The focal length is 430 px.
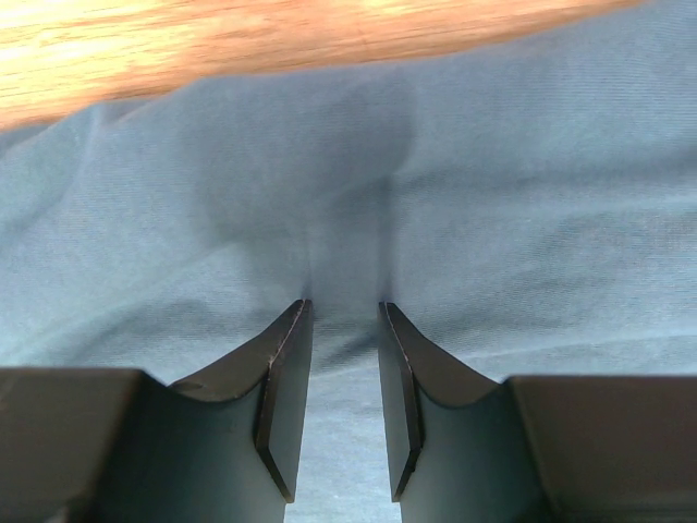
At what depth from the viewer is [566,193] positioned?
135 millimetres

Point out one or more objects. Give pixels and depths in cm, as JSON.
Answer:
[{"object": "cloth", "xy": [523, 195], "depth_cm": 13.7}]

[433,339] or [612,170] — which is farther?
[433,339]

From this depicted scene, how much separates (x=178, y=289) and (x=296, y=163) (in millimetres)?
67

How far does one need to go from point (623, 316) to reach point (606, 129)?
0.07 meters

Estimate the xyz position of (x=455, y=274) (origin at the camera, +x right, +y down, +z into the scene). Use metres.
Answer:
(0.037, 0.005, 0.149)

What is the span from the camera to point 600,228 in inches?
5.50

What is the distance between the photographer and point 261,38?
0.12 m

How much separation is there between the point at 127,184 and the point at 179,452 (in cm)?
12.0

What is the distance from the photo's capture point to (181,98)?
12.6cm

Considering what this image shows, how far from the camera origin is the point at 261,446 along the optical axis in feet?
0.23

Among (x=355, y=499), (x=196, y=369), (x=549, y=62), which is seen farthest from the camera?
(x=355, y=499)

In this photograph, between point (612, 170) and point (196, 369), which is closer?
point (612, 170)

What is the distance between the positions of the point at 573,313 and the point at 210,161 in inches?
5.26

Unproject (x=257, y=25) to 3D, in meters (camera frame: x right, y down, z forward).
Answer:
(-0.026, -0.066, 0.119)

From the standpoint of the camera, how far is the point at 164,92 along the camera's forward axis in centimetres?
12.9

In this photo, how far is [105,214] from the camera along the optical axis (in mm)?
146

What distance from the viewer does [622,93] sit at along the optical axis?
0.12 m
